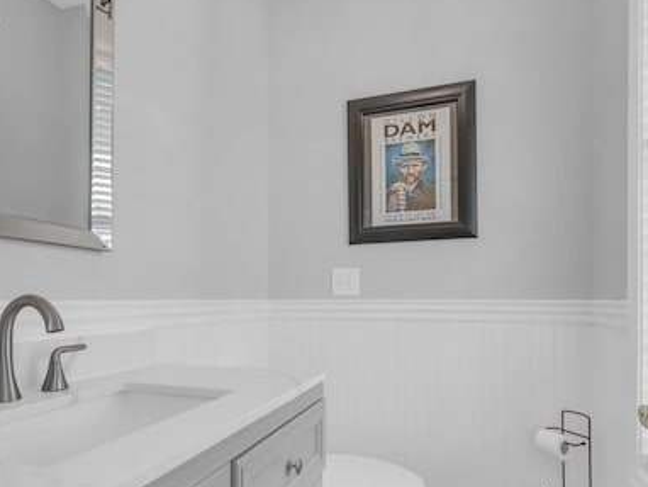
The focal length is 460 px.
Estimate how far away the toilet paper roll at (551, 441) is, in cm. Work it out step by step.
Endpoints: (535, 432), (570, 452)
Physical size ≈ 14.1 cm
Size in the image = √((570 − 535)² + (452 − 432)²) = 40 px
Depth = focal length × physical size / size in the image = 460 × 14.1 / 40 = 162.2 cm
